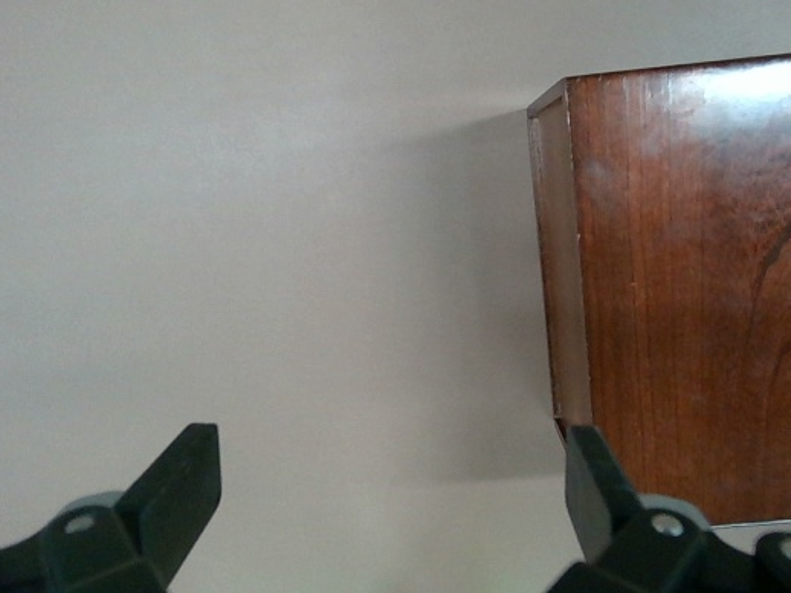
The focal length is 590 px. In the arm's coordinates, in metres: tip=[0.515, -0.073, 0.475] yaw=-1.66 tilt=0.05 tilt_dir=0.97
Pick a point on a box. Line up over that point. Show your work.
Box: pixel (730, 288)
Spot straight below the gripper: (439, 262)
Offset right in the image ≈ 0.216 m
Offset up in the image ≈ 0.003 m
Image right, in the arm's axes = (cos(yaw), sin(yaw)) = (cos(-1.66), sin(-1.66)) = (-0.089, -0.996)
Image up, in the arm's axes = (-sin(yaw), cos(yaw)) = (0.996, -0.089)
Move = offset right × image right + offset up × image up = 0.216 × (-0.089, -0.996) + 0.003 × (0.996, -0.089) = (-0.016, -0.215) m
Target = tip + move = (0.515, -0.073) + (-0.016, -0.215) = (0.499, -0.288) m
Length of the move = √((-0.016)² + (-0.215)²) = 0.216 m
Lined up already (within 0.02 m)? 0.216 ≥ 0.02, so no
